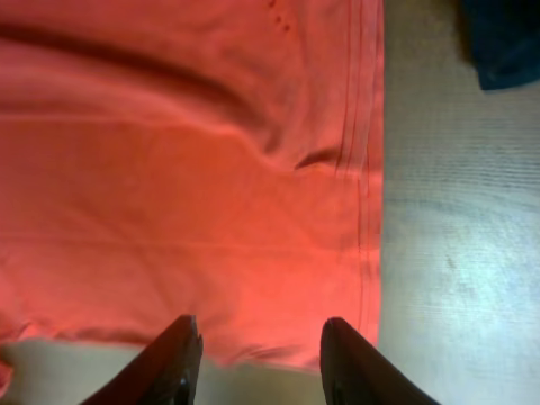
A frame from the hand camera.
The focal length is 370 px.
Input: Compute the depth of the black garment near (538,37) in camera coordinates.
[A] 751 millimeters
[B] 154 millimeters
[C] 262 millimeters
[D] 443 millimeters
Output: B
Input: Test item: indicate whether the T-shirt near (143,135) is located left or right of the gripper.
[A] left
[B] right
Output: A
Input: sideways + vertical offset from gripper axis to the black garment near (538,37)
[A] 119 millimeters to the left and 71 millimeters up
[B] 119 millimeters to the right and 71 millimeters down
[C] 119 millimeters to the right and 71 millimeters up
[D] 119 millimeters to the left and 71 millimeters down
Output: C
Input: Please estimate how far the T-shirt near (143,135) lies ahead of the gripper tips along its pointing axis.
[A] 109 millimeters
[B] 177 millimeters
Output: B
